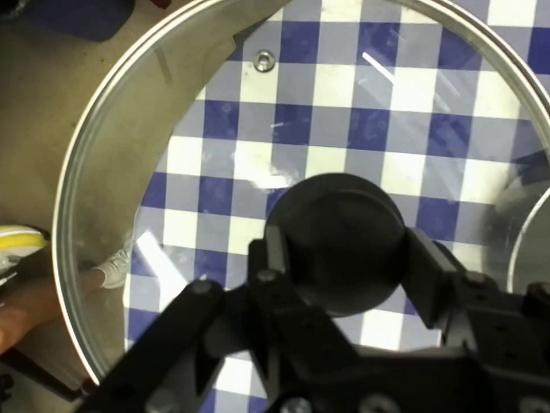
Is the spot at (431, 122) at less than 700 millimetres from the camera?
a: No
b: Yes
b
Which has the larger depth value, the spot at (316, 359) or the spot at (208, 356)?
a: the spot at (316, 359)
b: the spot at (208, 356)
b
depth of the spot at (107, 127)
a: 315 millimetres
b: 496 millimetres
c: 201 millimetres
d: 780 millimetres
c
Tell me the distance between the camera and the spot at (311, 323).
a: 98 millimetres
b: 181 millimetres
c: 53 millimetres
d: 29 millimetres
a
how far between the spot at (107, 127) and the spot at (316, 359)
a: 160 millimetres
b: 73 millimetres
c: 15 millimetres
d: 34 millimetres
a
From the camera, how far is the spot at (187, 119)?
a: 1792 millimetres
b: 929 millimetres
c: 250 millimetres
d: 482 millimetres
d
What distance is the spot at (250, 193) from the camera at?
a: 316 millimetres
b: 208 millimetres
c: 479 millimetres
c
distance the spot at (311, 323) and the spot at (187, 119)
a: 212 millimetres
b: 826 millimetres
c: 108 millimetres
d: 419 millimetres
d
